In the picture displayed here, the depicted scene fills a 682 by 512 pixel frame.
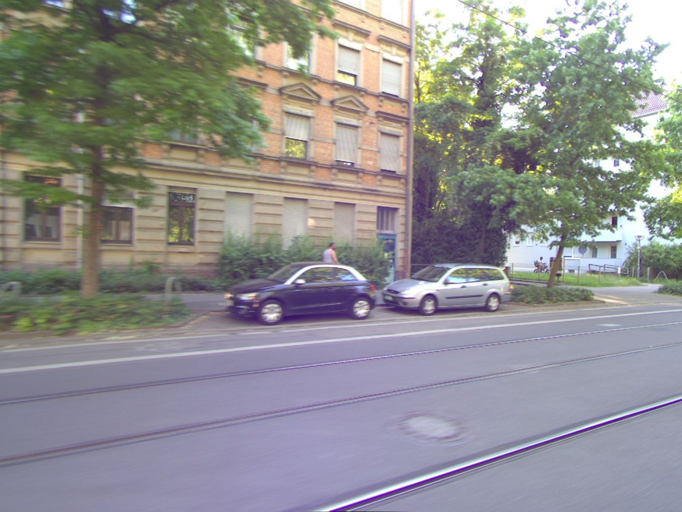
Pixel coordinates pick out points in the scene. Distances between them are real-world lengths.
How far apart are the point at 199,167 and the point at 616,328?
13.7 meters

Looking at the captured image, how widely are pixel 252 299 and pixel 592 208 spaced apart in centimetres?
1497

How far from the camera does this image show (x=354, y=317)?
1093cm

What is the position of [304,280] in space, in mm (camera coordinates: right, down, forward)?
(-878, 565, 10371)

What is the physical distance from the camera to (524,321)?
389 inches

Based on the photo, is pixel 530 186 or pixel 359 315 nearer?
pixel 359 315

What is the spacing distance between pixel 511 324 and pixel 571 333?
4.72 ft

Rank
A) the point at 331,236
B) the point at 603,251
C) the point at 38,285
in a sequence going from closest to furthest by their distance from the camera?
the point at 38,285, the point at 331,236, the point at 603,251

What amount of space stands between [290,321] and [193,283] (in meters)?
5.58

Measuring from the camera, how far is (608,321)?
9958mm

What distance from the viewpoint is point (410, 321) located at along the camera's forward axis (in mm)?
10225

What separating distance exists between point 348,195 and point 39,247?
11.2 meters

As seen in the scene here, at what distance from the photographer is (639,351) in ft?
22.1

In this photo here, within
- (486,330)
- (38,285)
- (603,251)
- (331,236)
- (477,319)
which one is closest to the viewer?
(486,330)

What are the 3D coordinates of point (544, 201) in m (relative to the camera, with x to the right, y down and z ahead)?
(7.54, -1.93, 15.22)

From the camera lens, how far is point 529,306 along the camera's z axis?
14254mm

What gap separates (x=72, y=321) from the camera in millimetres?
8410

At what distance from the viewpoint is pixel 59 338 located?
792cm

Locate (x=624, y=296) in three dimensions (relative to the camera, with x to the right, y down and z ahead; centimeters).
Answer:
(1278, 176, 1833)

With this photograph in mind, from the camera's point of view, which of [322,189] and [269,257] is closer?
[269,257]

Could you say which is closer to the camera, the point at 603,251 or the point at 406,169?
the point at 406,169

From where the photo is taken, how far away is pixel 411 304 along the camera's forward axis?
12212 millimetres

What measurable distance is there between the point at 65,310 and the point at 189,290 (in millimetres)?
5416
